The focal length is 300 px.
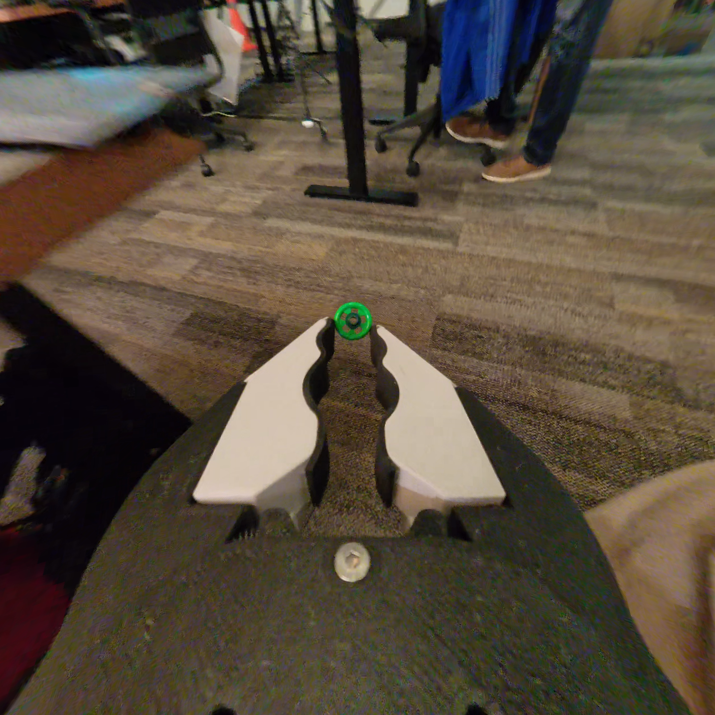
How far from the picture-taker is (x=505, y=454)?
0.07 meters

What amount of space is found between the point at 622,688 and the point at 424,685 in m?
0.03

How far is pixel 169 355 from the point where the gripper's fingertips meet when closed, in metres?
1.00

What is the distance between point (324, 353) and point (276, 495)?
0.186 feet

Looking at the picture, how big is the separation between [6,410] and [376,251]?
1.09m

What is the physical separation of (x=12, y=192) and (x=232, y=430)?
150 millimetres

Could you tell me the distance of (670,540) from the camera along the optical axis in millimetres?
210

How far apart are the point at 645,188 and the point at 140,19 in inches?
92.67

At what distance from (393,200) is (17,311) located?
1345 millimetres

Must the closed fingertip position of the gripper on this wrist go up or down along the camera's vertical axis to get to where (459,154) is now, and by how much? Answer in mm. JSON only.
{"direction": "up", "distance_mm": 1121}

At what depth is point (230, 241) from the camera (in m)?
1.33

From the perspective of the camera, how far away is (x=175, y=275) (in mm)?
1209

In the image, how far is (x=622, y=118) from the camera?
1.80m

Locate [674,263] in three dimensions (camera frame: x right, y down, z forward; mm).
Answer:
(1081, -322, 1024)

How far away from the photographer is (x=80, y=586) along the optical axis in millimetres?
51

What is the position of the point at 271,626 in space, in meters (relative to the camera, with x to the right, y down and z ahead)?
(-0.012, 0.039, 0.043)

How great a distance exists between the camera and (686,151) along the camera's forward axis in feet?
4.87

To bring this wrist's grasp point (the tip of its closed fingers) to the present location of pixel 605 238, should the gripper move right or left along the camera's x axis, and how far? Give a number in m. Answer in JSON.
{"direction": "right", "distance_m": 0.936}

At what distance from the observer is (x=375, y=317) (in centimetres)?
98.7

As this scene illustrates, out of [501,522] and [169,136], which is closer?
[501,522]

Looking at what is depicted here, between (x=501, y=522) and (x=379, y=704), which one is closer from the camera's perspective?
(x=379, y=704)

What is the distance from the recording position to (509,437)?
7.8 centimetres

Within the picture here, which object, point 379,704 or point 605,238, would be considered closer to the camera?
point 379,704

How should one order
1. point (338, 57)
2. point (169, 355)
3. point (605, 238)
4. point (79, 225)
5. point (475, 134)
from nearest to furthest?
point (79, 225) < point (169, 355) < point (338, 57) < point (605, 238) < point (475, 134)

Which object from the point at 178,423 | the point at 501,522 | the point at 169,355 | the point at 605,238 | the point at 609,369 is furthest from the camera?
the point at 605,238

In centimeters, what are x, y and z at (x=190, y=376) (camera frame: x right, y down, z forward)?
(-50.0, 5.7, 89.6)

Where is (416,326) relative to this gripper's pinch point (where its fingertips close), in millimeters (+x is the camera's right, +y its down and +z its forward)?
(187, -83, 798)
